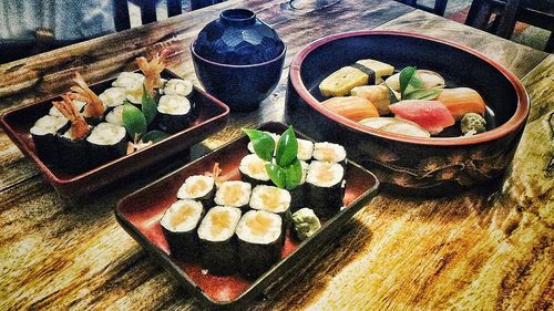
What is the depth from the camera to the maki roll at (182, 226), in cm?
34.2
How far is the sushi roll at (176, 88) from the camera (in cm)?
47.6
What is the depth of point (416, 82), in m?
0.513
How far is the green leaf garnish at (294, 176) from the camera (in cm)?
37.6
